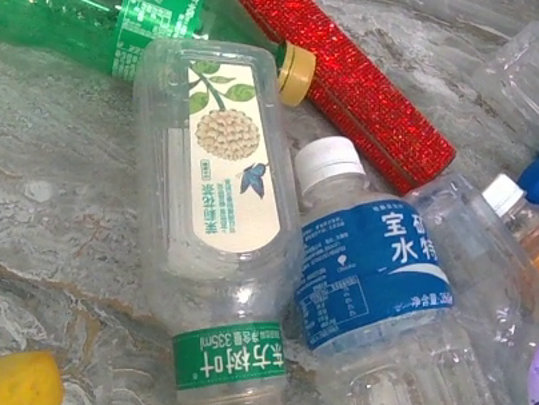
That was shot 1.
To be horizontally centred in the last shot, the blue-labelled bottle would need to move left.
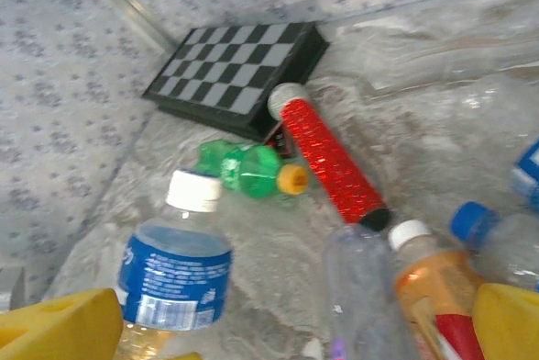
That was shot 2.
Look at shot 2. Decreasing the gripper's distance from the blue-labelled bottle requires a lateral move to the left.
